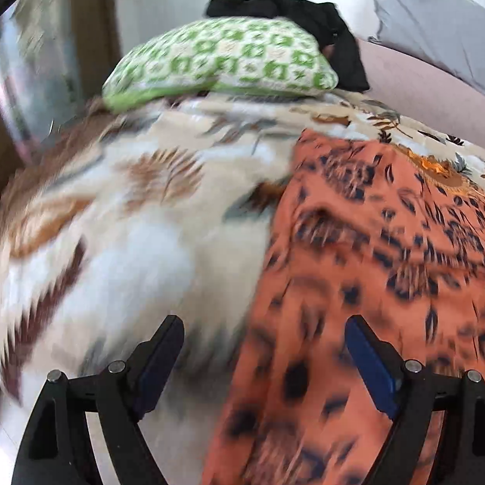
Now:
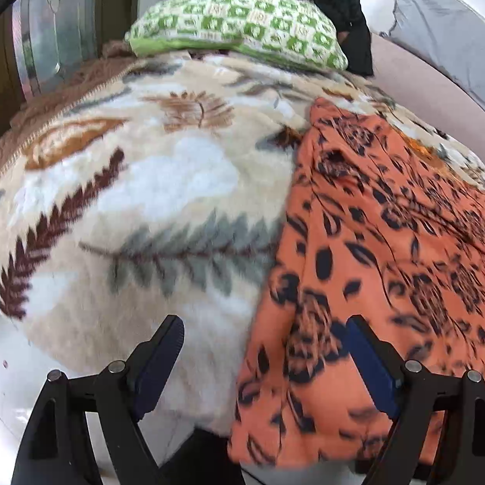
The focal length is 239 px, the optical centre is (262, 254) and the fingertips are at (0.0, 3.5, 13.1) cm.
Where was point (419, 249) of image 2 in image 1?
[437, 322]
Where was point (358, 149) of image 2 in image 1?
[353, 195]
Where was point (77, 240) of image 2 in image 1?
[50, 349]
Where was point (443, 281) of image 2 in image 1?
[469, 352]
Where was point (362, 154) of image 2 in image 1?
[360, 200]
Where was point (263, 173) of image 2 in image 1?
[227, 259]
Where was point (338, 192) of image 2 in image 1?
[326, 268]
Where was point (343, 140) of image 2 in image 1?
[331, 189]
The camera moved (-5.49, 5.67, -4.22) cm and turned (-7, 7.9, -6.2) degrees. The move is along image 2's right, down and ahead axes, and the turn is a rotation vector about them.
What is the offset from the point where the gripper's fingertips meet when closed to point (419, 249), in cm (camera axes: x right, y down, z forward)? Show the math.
Same point in image 1: (437, 322)
Lens distortion: too large to triangulate
Depth: about 22.8 cm
Right of the camera: about 17.7 cm
Down from the camera: about -0.5 cm
From the fingertips = (right, down, depth) - fingertips = (17.7, -0.5, 22.8) - (0.0, 3.5, 13.1) = (17.7, -4.0, 9.7) cm
Would the fingertips close on that exact spot? no
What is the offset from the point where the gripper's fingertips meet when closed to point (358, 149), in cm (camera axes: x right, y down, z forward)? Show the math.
Same point in image 1: (353, 195)
Lens distortion: too large to triangulate
Depth: about 27.3 cm
Right of the camera: about 12.5 cm
Down from the camera: about -13.7 cm
From the fingertips = (right, down, depth) - fingertips = (12.5, -13.7, 27.3) - (0.0, 3.5, 13.1) = (12.5, -17.2, 14.2) cm
Would the fingertips close on that exact spot? no
